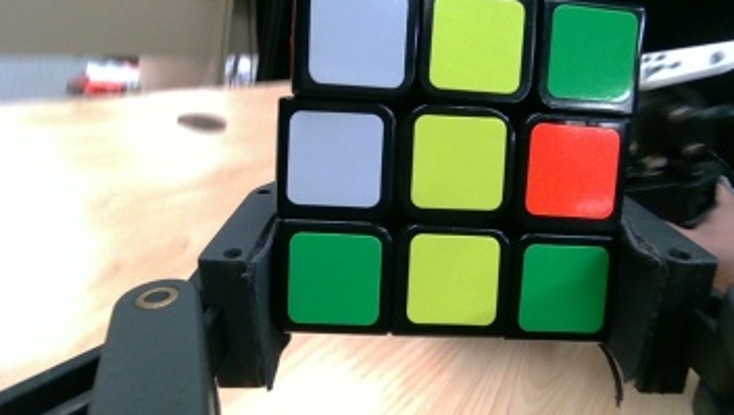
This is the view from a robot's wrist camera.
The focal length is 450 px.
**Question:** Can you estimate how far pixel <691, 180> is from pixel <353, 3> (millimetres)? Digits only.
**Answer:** 230

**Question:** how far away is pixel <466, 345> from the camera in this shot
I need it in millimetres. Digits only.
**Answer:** 279

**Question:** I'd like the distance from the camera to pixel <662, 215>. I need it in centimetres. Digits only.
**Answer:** 23.2

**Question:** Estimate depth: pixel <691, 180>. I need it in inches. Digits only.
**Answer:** 9.0

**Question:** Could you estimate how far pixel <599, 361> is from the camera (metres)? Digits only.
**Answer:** 0.295

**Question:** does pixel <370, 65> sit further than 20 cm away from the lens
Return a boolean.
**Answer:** false

